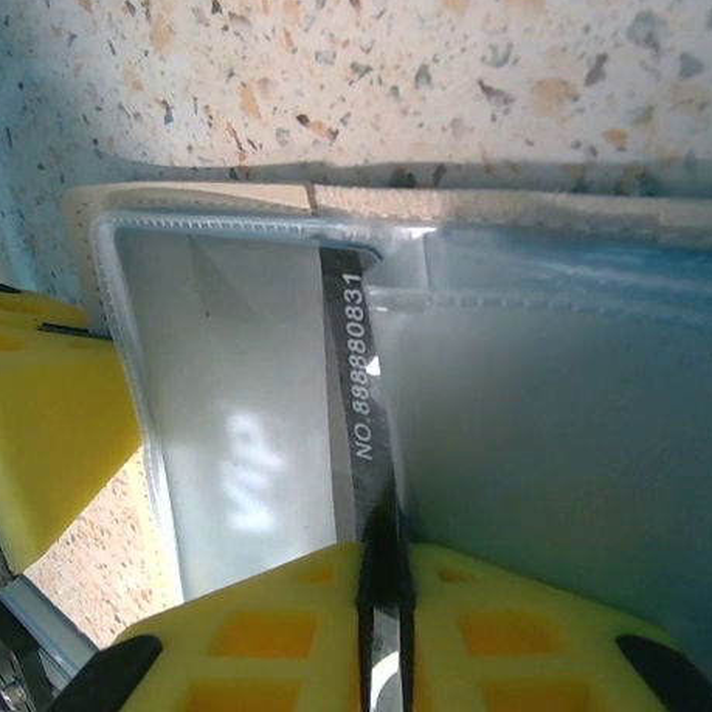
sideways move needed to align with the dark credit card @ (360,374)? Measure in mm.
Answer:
My estimate is 3 millimeters left.
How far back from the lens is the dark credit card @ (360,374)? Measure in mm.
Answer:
Estimated at 82 millimeters.
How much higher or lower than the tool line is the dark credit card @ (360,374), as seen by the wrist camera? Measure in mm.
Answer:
Roughly 33 millimeters up.
